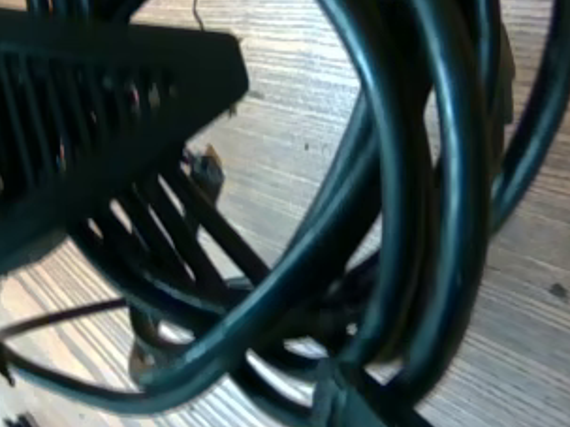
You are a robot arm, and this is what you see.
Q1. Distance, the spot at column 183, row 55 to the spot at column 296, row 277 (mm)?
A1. About 58 millimetres.

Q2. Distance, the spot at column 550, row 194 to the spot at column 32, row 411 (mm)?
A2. About 474 millimetres.

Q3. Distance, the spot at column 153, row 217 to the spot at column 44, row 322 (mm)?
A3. About 381 millimetres.

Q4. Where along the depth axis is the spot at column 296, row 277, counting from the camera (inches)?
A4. 4.2 inches.

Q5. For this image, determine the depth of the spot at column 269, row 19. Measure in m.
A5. Depth: 0.288 metres.

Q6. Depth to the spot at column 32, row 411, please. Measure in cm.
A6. Looks like 52.6 centimetres.

